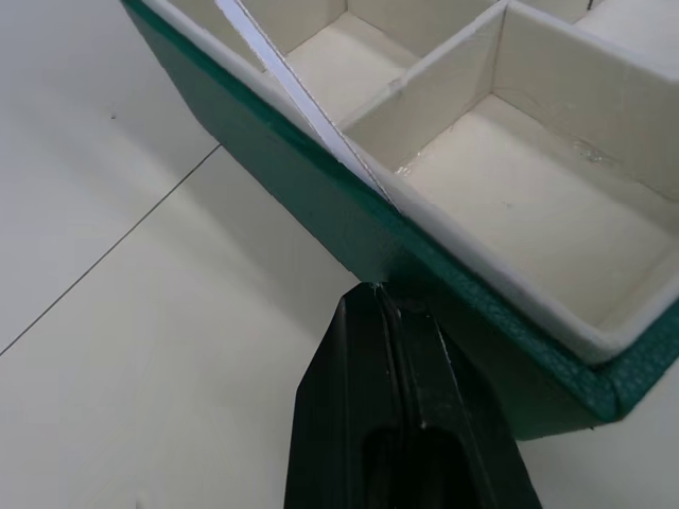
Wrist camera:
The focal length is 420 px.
Estimate how far the spot at pixel <464, 153> lies from the spot at pixel <412, 269> in the physical scene. Reply in plain English.

Approximately 3.3 inches.

Estimate how far the spot at pixel <599, 261> lies from the spot at pixel <238, 386> in the physical scene. Reply in plain English.

Approximately 4.5 inches.

Estimate how far the spot at pixel <484, 134> lies from the spot at pixel <154, 339> in the physical scene. Reply in plain English.

Approximately 5.3 inches.

Could you check which is nearer to the camera, the spot at pixel <238, 386> or the spot at pixel <554, 391>? Reply in plain English.

The spot at pixel <554, 391> is in front.

Can you tell how far the spot at pixel <412, 269> is from the camera? Reply in plain English.

3.0 inches or so.

